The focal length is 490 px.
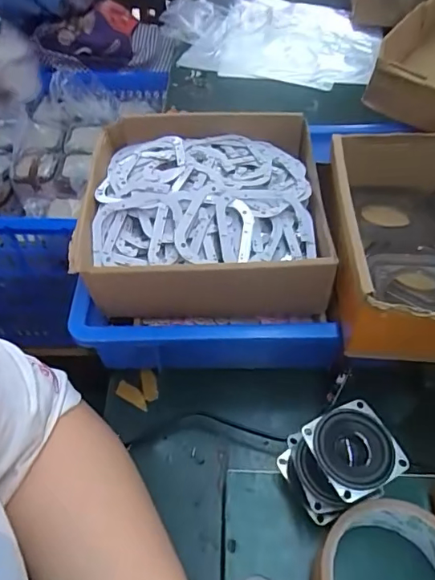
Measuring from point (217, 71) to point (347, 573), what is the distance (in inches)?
27.03

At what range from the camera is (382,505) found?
313 millimetres

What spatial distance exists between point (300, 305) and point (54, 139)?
2.321 feet

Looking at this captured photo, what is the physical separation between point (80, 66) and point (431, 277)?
2.937 feet

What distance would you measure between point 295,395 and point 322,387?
0.94 inches

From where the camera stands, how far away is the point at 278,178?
466 mm

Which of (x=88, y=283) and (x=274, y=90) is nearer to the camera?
(x=88, y=283)

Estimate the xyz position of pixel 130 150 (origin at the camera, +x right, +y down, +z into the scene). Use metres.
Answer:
(-0.088, -0.142, 0.484)

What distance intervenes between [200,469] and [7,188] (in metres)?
0.708

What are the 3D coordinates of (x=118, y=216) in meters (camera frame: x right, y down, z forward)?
(-0.087, -0.065, 0.418)

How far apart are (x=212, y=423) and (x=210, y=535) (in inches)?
3.25

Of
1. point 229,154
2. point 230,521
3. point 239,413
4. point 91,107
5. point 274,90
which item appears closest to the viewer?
point 230,521

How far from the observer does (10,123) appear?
0.919m

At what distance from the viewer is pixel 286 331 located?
0.388 meters

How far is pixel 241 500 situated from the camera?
14.12 inches

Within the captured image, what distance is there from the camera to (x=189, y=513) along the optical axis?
382mm

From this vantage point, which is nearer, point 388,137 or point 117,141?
point 388,137

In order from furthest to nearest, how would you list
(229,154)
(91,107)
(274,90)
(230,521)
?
(91,107) > (274,90) > (229,154) > (230,521)

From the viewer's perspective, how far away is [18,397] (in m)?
0.315

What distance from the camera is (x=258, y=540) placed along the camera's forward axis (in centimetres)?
34.2

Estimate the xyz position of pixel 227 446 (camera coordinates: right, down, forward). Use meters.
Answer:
(0.008, 0.128, 0.405)

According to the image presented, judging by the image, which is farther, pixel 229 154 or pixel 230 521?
pixel 229 154

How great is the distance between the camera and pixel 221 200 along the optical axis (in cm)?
41.1
